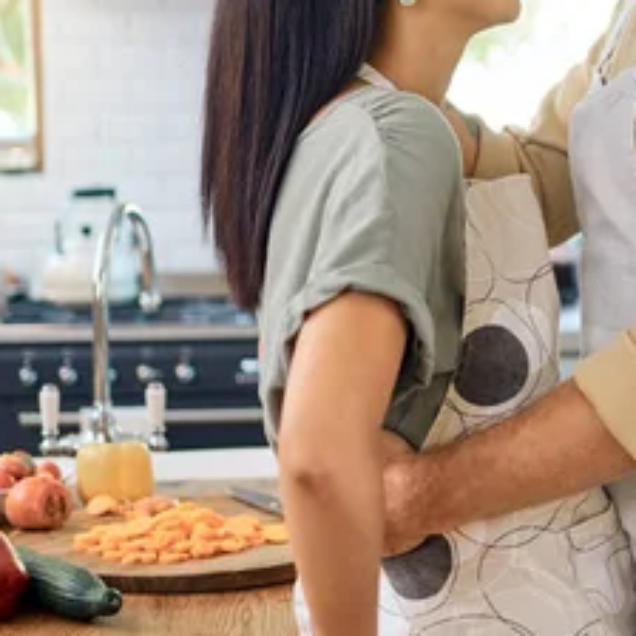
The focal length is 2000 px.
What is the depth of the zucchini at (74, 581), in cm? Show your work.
Opposite edges: (22, 565), (123, 598)
Actual size across the view ≈ 11.5 cm
Size in the image = sqrt((123 - 22)^2 + (598 - 565)^2) = 106 px
Depth = focal length * actual size / size in the image = 2000 * 11.5 / 106 = 217.0 cm
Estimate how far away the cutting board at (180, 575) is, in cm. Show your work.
Opposite edges: (18, 543), (280, 516)
Actual size across the view ≈ 30.4 cm
Size in the image = sqrt((280 - 18)^2 + (543 - 516)^2) = 263 px
Depth = focal length * actual size / size in the image = 2000 * 30.4 / 263 = 231.2 cm
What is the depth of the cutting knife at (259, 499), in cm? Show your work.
Opposite edges: (230, 493), (281, 506)
Actual size across the view ≈ 7.1 cm
Size in the image = sqrt((281 - 230)^2 + (506 - 493)^2) = 53 px
Depth = focal length * actual size / size in the image = 2000 * 7.1 / 53 = 267.9 cm
